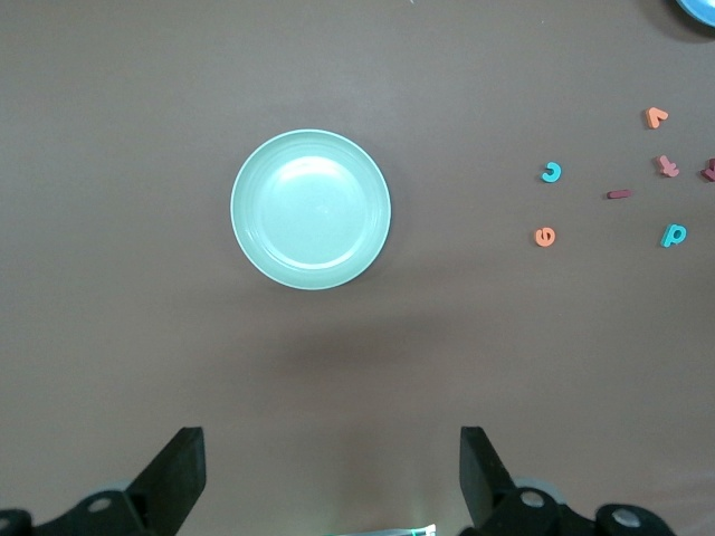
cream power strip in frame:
no
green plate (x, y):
(310, 209)
